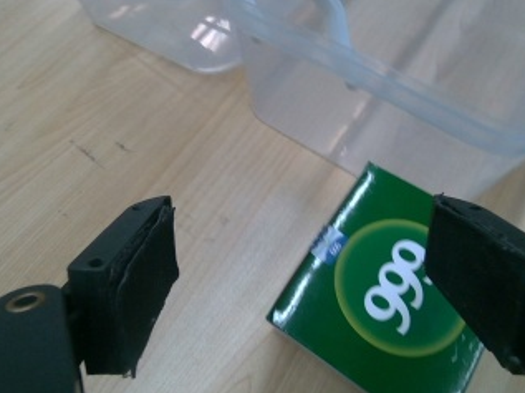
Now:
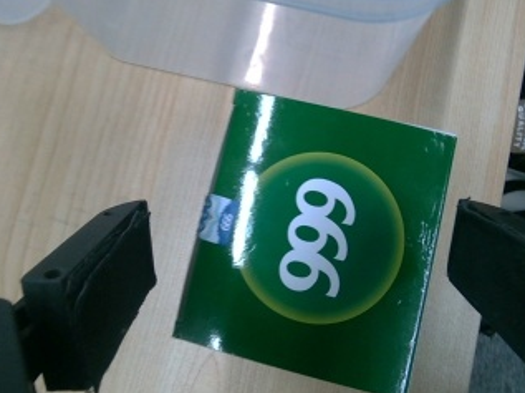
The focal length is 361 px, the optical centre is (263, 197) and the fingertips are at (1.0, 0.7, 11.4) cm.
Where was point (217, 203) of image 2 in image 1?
[332, 232]
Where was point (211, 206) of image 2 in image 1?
[326, 233]
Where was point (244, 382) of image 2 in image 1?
out of view
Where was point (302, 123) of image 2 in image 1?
[409, 199]
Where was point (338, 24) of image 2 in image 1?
[449, 144]
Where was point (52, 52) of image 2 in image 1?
[213, 98]
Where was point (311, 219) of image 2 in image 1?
[400, 268]
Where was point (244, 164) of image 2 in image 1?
[359, 212]
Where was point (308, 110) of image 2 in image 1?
[416, 192]
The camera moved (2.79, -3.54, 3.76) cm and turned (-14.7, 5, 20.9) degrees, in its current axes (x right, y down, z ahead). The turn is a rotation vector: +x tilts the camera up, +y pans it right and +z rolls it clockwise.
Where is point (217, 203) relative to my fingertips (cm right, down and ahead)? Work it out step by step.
Match in image 1: (332, 232)
Lens distortion: small
With the camera's turn undone = (332, 232) rotated by (14.7, -5, -20.9) degrees = (292, 119)
Disparity in y = 119 - 203 = -84 px
Pixels from centre = 119 - 197 = -78 px
Depth = (focal length * move down - pixels from centre * move ahead) / disparity = (361 * (-3.54) - (-78) * 3.76) / (-84) = (-1277.94 - (-293.28)) / (-84) = -984.66 / (-84) = 11.7 cm
Right of the camera = (x - centre x) * depth / focal length = (217 - 263) * 11.7 / 361 = -1.5 cm
Down from the camera = (y - centre y) * depth / focal length = (203 - 197) * 11.7 / 361 = 0.2 cm
From the fingertips = (right, down, depth) - fingertips = (-1.5, 0.2, 11.7) - (1.0, 0.7, 11.4) = (-2.5, -0.5, 0.3) cm
If I closed now, would that point be between the fingertips? maybe
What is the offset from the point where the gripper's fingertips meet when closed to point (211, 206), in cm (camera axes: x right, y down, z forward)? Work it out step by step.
Match in image 1: (326, 233)
Lens distortion: small
With the camera's turn undone = (326, 233) rotated by (14.7, -5, -20.9) degrees = (287, 123)
Disparity in y = 123 - 206 = -83 px
Pixels from centre = 123 - 197 = -74 px
Depth = (focal length * move down - pixels from centre * move ahead) / disparity = (361 * (-3.54) - (-74) * 3.76) / (-83) = (-1277.94 - (-278.24)) / (-83) = -999.7 / (-83) = 12.0 cm
Right of the camera = (x - centre x) * depth / focal length = (211 - 263) * 12.0 / 361 = -1.7 cm
Down from the camera = (y - centre y) * depth / focal length = (206 - 197) * 12.0 / 361 = 0.3 cm
From the fingertips = (right, down, depth) - fingertips = (-1.7, 0.3, 12.0) - (1.0, 0.7, 11.4) = (-2.7, -0.4, 0.6) cm
If I closed now, would that point be between the fingertips? maybe
